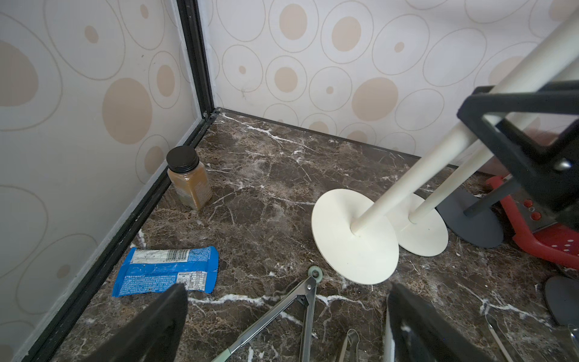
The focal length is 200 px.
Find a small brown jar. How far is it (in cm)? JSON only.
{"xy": [188, 174], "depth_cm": 30.5}
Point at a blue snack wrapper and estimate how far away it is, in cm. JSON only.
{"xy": [151, 269], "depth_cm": 28.9}
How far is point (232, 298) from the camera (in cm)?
29.2
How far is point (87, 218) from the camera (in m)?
0.319
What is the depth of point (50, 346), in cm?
24.6
